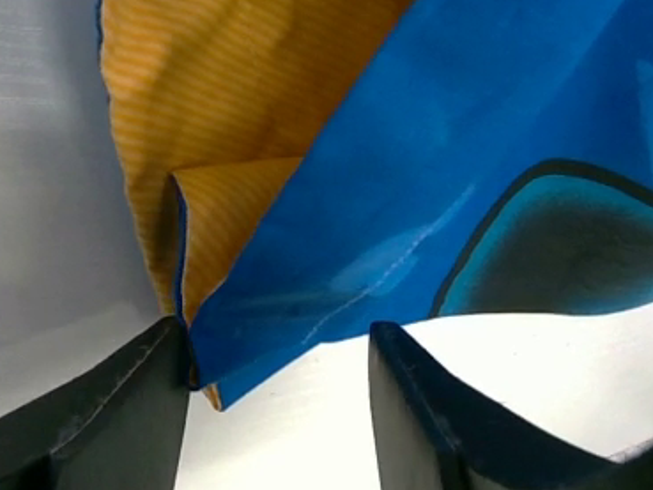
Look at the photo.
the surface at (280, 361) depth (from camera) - 169 mm
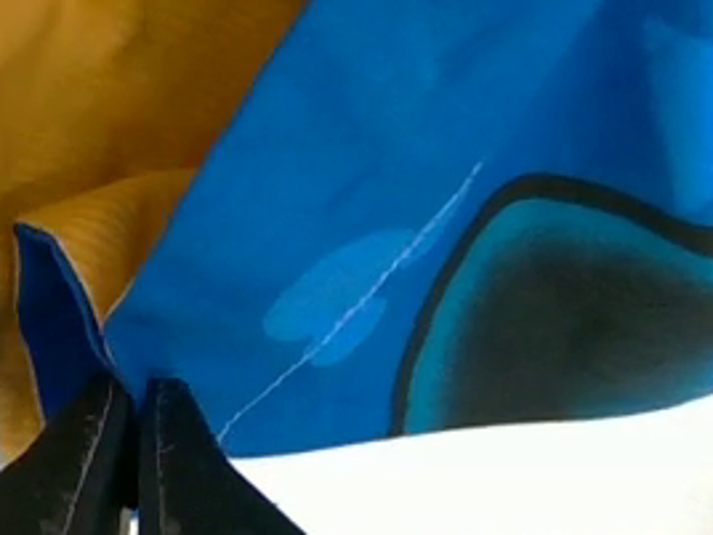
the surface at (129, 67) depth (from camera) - 156 mm
